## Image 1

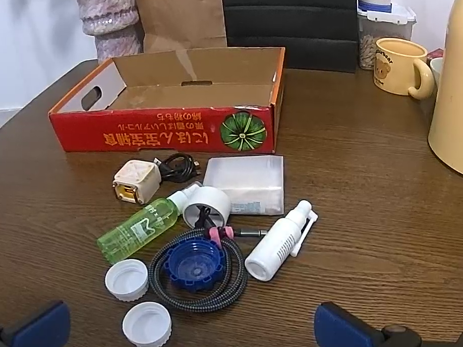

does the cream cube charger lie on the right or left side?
left

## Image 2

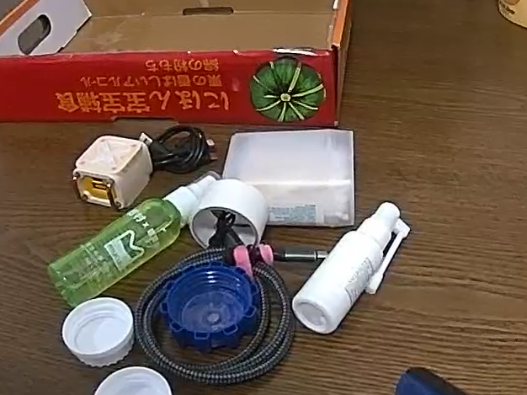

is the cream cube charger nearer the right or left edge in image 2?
left

